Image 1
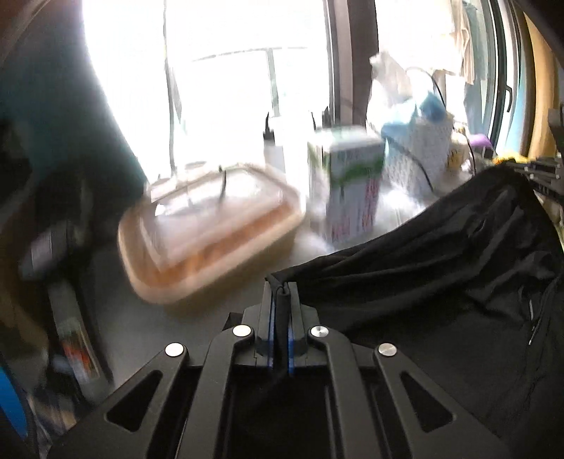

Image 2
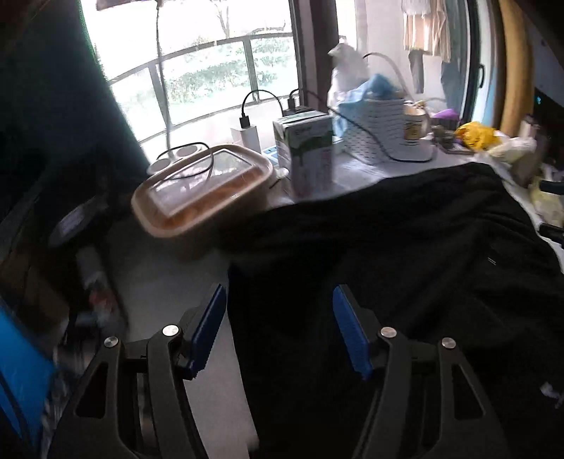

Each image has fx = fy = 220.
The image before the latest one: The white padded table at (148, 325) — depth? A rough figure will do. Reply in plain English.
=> I'd estimate 17 cm.
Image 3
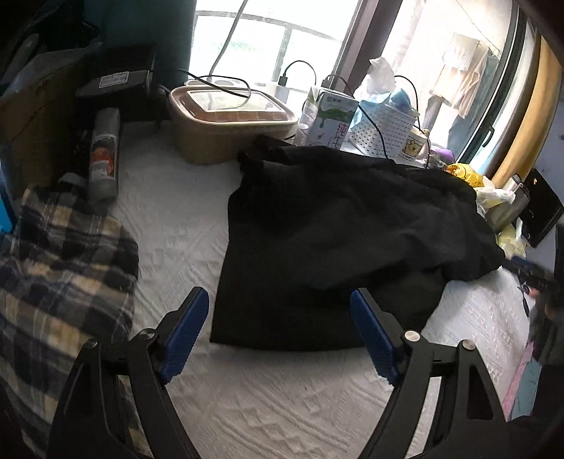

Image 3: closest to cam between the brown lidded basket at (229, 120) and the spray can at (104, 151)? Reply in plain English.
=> The spray can is closer to the camera.
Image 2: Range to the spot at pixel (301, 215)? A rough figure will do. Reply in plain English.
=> It's about 23 cm away.
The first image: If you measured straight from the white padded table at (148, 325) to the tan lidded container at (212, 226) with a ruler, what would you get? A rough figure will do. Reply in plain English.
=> Looks like 12 cm.
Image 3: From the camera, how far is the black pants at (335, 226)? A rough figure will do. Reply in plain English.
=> Around 20 cm.
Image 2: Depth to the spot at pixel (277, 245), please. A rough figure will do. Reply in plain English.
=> The depth is 22 cm.
